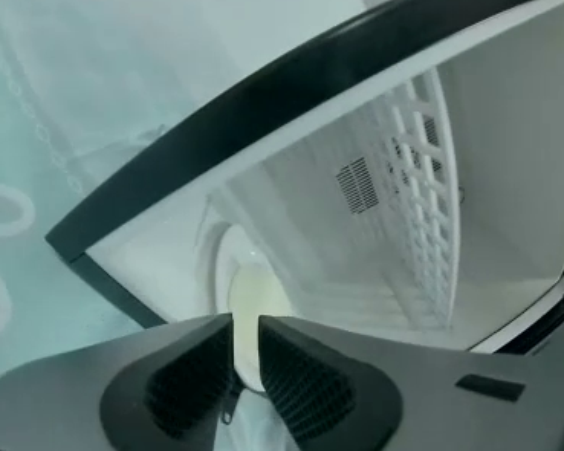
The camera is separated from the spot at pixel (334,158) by 30.2 centimetres.
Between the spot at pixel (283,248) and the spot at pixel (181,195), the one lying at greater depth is the spot at pixel (283,248).
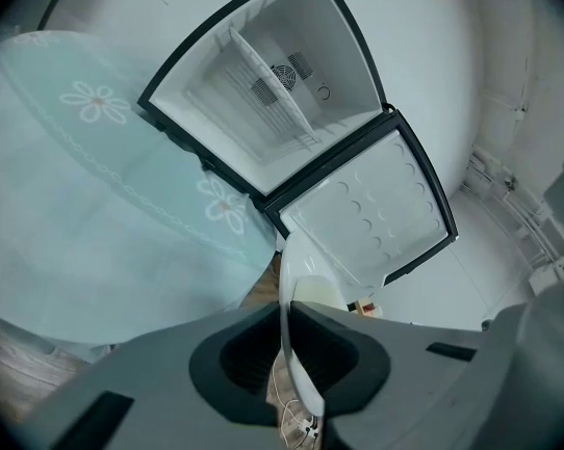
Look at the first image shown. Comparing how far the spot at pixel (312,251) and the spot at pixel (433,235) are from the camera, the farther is the spot at pixel (312,251).
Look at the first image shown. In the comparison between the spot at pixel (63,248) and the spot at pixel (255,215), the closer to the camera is the spot at pixel (63,248).
